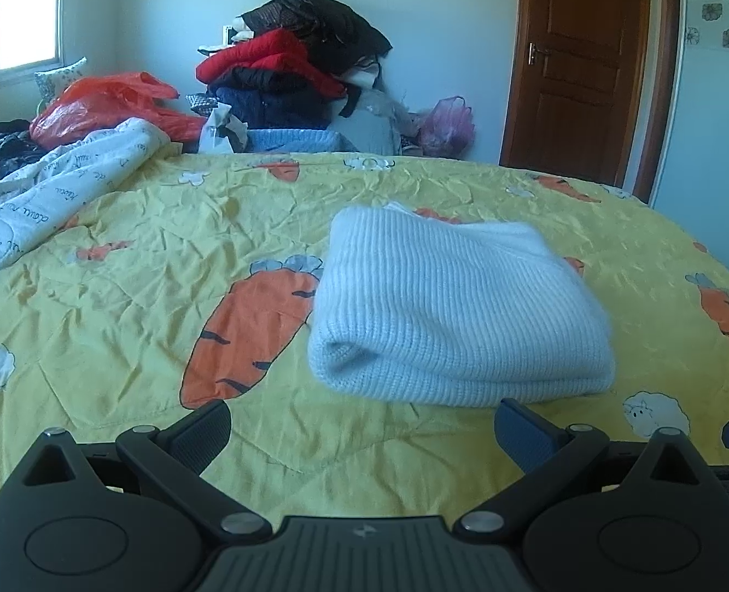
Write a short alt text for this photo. A folded white knit garment lies on a patterned bedspread in front of a robot gripper.
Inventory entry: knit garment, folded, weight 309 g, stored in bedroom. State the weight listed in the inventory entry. 309 g
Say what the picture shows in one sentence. A black gripper faces a folded, ribbed white knit item on a yellow bedspread printed with carrots.
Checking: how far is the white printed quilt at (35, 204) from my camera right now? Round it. 46 cm
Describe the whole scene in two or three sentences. A folded white knit garment rests on a yellow bedspread with a carrot print, with the two jaws of a black gripper in the foreground. Behind it are a pile of dark and red clothes, plastic bags and a white printed quilt. A brown door stands at the back right, and part of a bright window shows at the left.
